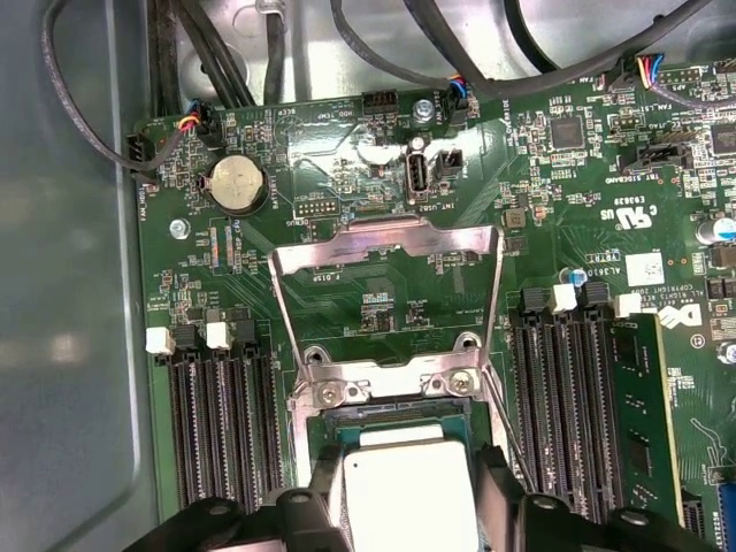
> Can you tell how far the coin cell battery at (239, 183) is from the camera? Tell me briefly.
Roughly 16.4 centimeters.
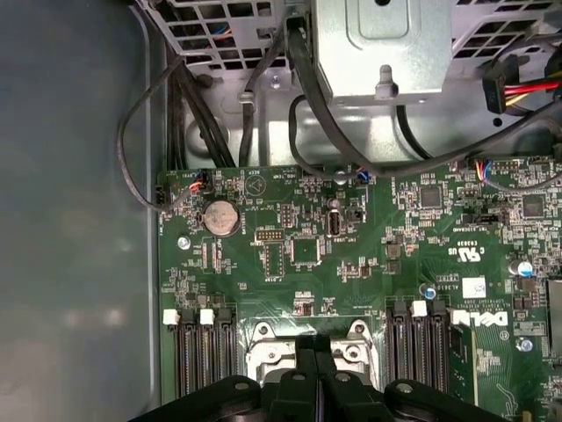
> Can you tell how far the motherboard at (290, 255) is from the camera? Tell me briefly.
Roughly 20.5 centimeters.
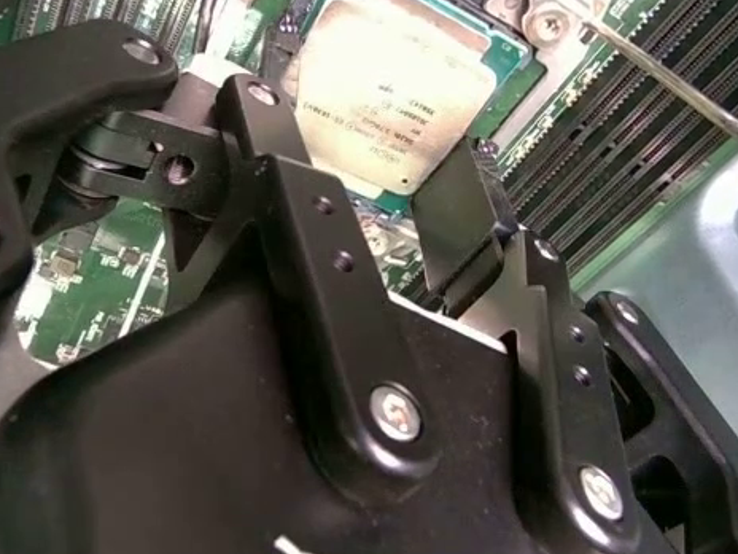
> Can you tell how far the chip at (403, 80) is from the camera? Tell me briefly.
Roughly 13.8 centimeters.
